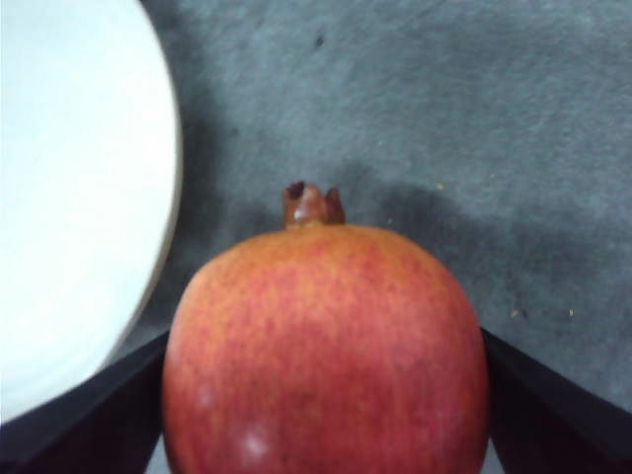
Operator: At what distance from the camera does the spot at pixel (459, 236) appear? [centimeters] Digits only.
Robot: 14.3
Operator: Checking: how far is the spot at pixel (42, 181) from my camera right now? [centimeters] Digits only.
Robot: 17.1
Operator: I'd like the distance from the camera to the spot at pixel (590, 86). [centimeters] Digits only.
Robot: 14.0
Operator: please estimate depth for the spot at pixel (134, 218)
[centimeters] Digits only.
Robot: 15.5
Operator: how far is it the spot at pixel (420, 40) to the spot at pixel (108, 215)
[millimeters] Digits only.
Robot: 125
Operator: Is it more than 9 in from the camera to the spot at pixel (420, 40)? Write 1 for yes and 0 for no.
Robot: 0
